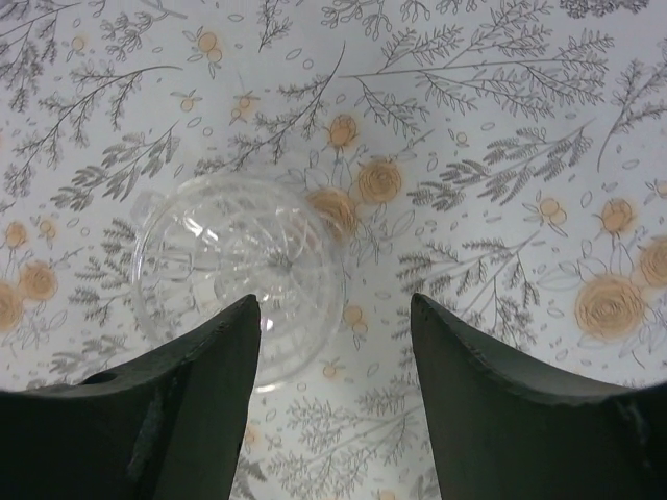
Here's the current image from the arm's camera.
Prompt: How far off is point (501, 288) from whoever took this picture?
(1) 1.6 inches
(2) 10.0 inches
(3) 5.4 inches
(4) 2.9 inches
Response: 2

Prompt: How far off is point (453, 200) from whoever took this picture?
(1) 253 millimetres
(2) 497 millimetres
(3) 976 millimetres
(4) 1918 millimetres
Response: 1

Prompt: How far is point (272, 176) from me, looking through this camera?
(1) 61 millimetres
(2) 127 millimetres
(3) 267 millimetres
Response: 3

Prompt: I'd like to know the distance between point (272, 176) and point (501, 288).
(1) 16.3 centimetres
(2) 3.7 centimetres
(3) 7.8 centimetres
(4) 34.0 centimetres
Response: 1

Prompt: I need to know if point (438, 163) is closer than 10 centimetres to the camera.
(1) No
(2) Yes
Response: 1

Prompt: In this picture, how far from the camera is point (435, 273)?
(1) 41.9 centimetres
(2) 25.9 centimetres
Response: 2

